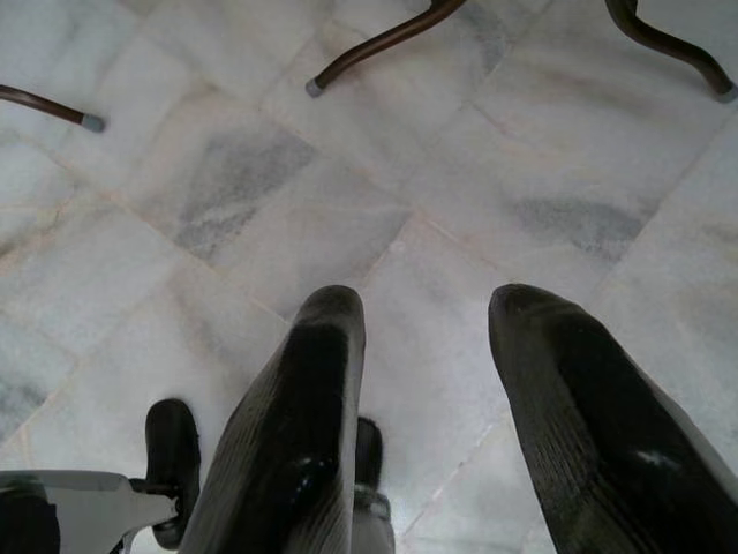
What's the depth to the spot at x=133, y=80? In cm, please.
80.6 centimetres

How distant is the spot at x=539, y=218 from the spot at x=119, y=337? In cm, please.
65.3 centimetres

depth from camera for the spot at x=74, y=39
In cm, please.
84.7 centimetres

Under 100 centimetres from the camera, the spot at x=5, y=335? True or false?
true

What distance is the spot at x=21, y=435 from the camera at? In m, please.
0.688 metres

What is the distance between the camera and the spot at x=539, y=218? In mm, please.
678 millimetres

